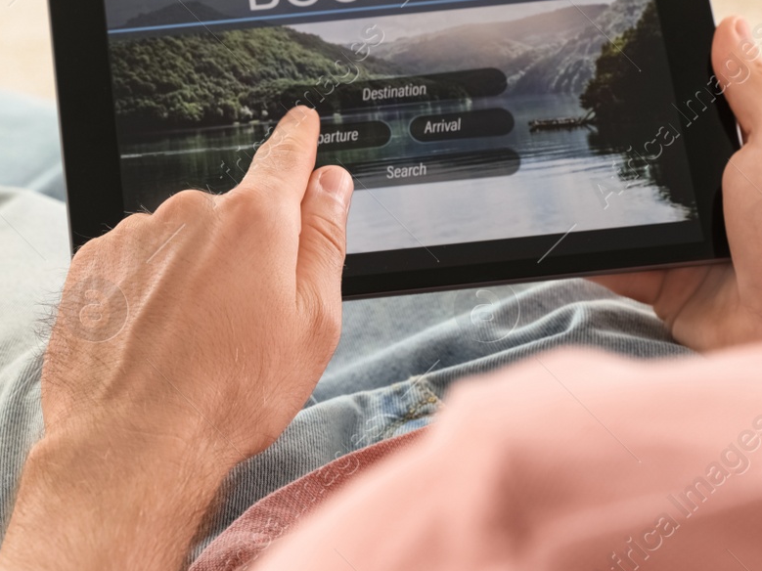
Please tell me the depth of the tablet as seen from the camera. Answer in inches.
24.7 inches

